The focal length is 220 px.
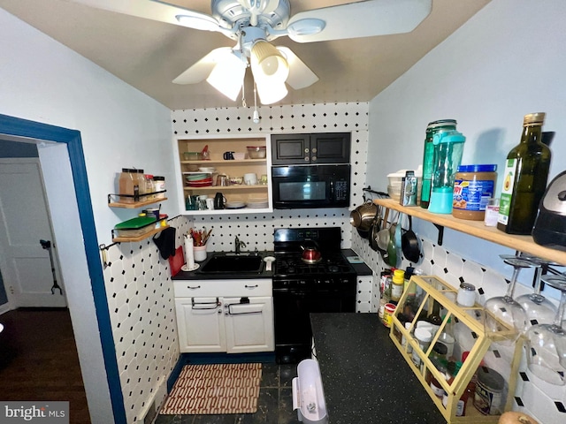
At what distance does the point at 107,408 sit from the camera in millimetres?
1300

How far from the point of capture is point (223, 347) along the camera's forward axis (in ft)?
6.72

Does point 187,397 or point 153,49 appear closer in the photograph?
point 153,49

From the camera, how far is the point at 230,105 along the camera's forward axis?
2.06m

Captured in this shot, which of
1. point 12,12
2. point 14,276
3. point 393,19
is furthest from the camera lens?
point 14,276

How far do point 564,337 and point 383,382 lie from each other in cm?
61

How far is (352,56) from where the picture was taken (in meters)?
1.19

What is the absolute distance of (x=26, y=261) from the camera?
2.80 meters

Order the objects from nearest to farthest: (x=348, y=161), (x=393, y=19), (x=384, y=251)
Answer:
(x=393, y=19), (x=384, y=251), (x=348, y=161)

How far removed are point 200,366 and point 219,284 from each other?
86 cm

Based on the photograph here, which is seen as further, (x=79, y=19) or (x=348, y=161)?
(x=348, y=161)

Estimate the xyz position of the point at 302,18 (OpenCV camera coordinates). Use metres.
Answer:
(0.05, -0.50, 0.57)

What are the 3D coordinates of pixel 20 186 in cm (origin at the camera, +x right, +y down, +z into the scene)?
(-309, -30, 264)

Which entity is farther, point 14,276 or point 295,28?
point 14,276

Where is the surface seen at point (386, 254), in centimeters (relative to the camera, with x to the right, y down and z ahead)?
(72, 30, 155)

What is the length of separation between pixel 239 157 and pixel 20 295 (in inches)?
134

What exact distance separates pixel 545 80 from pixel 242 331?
7.59ft

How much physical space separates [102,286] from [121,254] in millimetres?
216

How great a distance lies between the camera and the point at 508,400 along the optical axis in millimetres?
724

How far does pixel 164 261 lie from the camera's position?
6.10 feet

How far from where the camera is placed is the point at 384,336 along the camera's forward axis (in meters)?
1.18

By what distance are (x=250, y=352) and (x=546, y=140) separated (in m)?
2.36

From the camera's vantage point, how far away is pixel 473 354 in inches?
27.5
